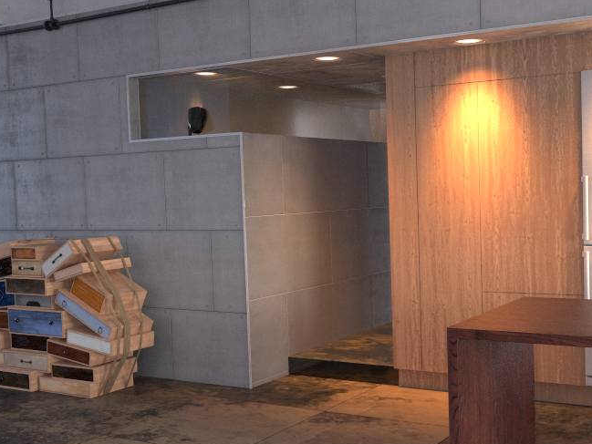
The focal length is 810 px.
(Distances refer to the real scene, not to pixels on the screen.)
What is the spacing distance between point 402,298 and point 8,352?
11.5ft

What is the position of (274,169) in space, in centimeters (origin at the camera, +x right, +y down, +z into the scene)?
(-19, -46, 713)

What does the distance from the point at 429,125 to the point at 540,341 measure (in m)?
3.00

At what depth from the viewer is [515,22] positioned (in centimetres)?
536

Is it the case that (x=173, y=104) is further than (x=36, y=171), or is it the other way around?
(x=36, y=171)

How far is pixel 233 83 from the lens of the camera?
7003mm

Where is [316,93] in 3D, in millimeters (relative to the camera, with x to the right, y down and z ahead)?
(201, -1270, 8031)

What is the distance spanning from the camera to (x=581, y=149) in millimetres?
5622

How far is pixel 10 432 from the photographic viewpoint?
5.95 meters

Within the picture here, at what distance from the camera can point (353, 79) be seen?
7906mm

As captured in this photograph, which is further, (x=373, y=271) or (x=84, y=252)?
(x=373, y=271)

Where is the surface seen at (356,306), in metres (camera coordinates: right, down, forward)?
(0.62, 0.87, 8.26)

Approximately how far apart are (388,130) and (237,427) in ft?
8.49

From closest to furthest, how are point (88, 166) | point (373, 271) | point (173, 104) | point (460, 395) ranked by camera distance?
1. point (460, 395)
2. point (173, 104)
3. point (88, 166)
4. point (373, 271)

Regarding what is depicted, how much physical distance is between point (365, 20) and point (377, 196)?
2891 mm

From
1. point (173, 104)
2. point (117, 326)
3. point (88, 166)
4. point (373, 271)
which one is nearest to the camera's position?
point (117, 326)

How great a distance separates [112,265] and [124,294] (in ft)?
0.90

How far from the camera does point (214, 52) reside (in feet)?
22.6

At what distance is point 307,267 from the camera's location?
7549mm

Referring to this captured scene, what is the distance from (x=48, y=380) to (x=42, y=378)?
83 mm

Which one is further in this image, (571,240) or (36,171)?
(36,171)

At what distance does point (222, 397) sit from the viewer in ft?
21.7

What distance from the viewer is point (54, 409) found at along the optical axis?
6.52 metres
